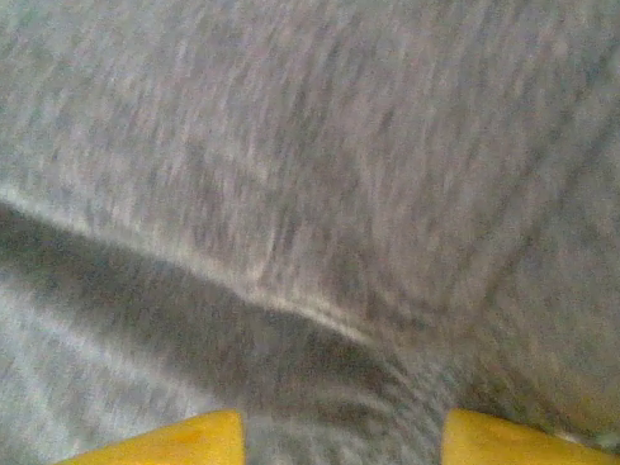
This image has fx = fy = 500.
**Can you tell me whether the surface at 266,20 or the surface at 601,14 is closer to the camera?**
The surface at 601,14.

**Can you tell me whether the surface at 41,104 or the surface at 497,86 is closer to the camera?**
The surface at 497,86.

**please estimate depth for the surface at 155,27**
0.112 meters.

